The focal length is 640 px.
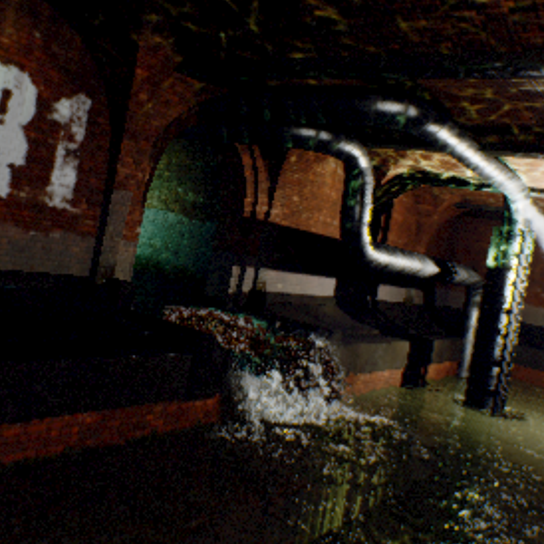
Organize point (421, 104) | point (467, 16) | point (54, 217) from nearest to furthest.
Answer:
1. point (467, 16)
2. point (54, 217)
3. point (421, 104)

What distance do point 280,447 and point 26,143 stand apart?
7431 millimetres

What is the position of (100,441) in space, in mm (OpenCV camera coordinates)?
(-2310, 2181, 8411)

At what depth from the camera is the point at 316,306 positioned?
17.4m

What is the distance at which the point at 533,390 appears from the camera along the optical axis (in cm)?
2381

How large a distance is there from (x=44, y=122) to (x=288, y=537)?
9.56 meters

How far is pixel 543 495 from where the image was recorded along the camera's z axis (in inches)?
912

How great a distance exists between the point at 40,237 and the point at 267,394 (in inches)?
205

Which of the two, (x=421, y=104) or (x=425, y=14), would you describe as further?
(x=421, y=104)

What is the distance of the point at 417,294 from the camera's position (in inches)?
971

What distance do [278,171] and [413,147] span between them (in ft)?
9.71

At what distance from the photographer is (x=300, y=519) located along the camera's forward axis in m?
14.0

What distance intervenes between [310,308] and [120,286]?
7341mm

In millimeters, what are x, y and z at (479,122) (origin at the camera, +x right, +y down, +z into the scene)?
(3570, -2726, 11570)

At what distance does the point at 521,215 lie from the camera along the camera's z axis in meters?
16.7

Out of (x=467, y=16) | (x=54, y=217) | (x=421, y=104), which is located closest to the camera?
(x=467, y=16)

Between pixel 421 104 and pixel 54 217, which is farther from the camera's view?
pixel 421 104

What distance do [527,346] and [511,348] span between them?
733 centimetres

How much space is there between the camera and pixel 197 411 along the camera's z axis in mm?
10164

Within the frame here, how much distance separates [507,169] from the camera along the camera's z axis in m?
14.3

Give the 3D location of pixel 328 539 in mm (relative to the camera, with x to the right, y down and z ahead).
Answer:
(1083, 5705, 14924)

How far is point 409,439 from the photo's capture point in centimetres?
1917
